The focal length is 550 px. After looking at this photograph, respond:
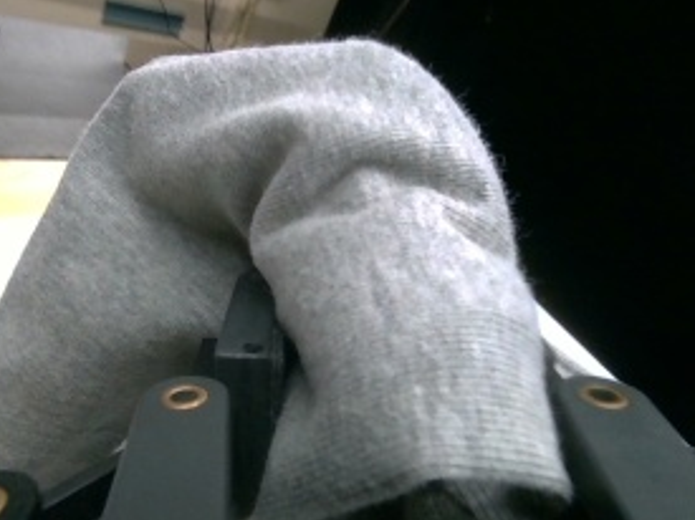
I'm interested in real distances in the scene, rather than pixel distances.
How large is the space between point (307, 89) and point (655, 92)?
1.201 meters

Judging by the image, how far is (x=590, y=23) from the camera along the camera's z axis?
117.1 centimetres

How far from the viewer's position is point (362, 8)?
4.454 feet

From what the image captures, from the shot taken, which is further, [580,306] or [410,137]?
[580,306]

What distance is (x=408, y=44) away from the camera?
4.555ft

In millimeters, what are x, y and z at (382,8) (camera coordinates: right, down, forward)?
(81, -602, 1343)

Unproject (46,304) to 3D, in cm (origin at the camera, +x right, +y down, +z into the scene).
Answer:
(-5.9, 0.9, 10.3)

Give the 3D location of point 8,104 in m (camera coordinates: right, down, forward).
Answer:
(-0.943, -0.434, 1.459)

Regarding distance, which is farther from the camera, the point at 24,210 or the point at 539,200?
the point at 539,200

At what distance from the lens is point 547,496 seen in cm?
6.5

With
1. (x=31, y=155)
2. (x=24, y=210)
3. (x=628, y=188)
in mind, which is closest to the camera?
(x=24, y=210)

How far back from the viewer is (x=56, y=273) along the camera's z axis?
0.341 ft

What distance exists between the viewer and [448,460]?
0.207 ft

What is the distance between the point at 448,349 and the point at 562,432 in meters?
0.019

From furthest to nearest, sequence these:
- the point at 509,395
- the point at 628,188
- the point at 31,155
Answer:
the point at 31,155 → the point at 628,188 → the point at 509,395

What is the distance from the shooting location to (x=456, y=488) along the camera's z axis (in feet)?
0.209

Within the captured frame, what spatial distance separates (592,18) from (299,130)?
127.9cm

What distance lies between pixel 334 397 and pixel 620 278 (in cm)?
121.8

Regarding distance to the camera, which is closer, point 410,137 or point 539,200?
point 410,137

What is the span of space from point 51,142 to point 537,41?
122.6 centimetres

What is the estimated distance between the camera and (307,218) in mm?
87

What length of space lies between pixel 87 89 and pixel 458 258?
1.926 meters

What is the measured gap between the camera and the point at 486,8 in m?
1.313
